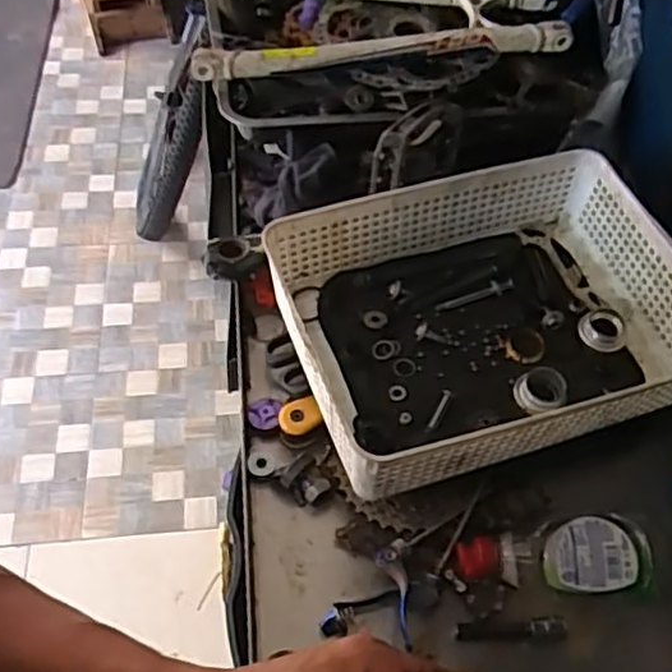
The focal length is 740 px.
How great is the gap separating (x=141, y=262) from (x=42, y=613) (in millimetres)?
1558

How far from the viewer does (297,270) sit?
0.670m

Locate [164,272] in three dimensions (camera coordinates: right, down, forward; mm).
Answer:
(-421, -154, 1839)

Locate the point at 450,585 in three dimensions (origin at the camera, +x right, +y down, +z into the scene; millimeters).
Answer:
(88, 193, 560)

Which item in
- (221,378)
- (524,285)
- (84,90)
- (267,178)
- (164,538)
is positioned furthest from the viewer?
(84,90)

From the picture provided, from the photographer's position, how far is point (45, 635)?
13.55 inches

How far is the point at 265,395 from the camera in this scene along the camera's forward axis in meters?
0.680

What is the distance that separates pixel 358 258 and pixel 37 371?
1207 millimetres

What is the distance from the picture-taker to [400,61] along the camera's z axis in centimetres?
76.0

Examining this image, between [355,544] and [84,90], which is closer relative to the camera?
[355,544]

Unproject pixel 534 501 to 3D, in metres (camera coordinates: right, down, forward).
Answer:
(0.168, 0.140, 0.615)

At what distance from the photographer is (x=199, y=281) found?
181.9cm

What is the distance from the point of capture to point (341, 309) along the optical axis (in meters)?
0.663

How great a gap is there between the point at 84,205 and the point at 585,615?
1.754 m

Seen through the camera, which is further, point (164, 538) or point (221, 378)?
point (221, 378)

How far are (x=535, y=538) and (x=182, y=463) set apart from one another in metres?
1.098

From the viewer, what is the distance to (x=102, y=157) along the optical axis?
81.67 inches

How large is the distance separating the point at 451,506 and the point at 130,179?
164.8cm

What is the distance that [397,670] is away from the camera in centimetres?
31.8

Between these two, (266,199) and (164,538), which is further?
(164,538)

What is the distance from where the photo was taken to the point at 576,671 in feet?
1.765

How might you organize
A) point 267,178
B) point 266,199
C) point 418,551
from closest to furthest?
point 418,551
point 266,199
point 267,178

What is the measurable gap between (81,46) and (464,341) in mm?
2094
